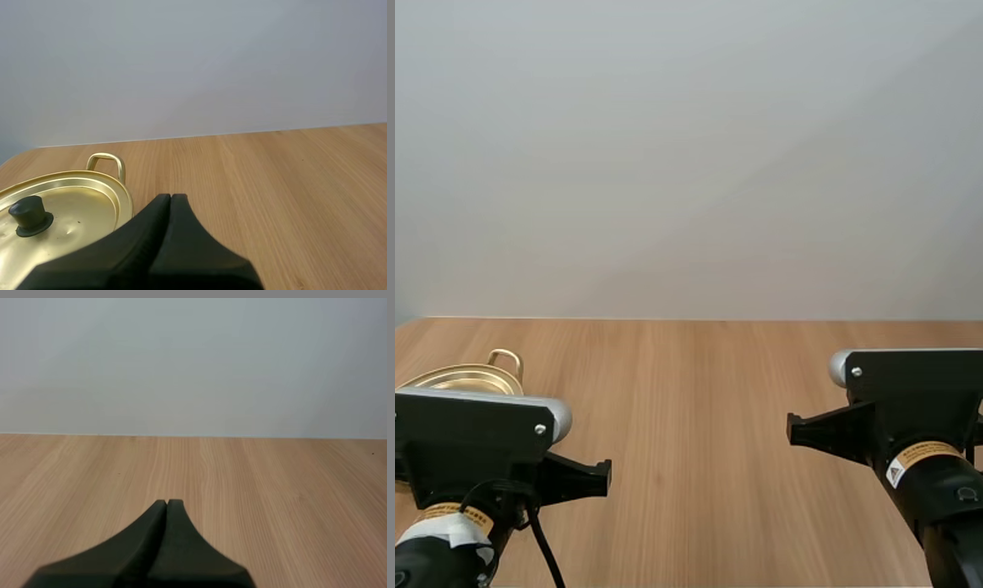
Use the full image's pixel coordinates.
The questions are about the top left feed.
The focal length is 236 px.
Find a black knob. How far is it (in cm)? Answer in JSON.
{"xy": [30, 214], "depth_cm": 19.3}
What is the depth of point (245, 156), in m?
0.43
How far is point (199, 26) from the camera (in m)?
0.41
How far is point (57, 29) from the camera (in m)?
0.39
